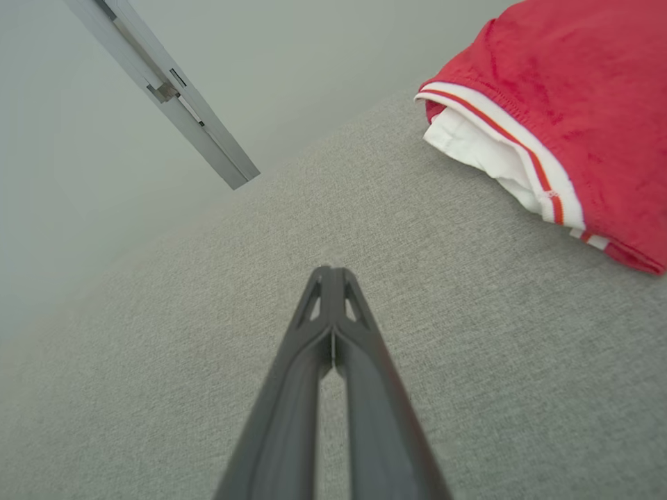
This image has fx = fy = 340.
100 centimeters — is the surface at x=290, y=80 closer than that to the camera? yes
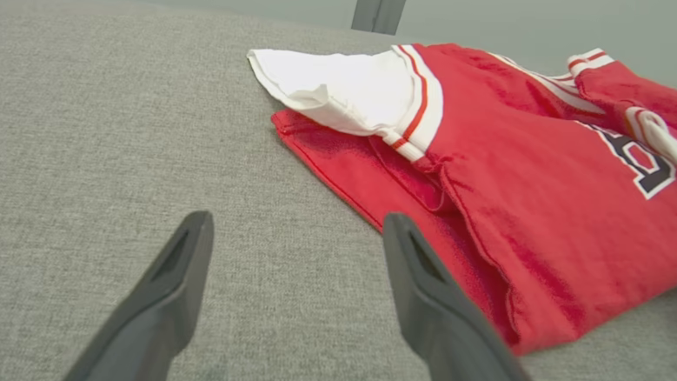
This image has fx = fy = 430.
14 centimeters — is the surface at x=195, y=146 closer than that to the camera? no
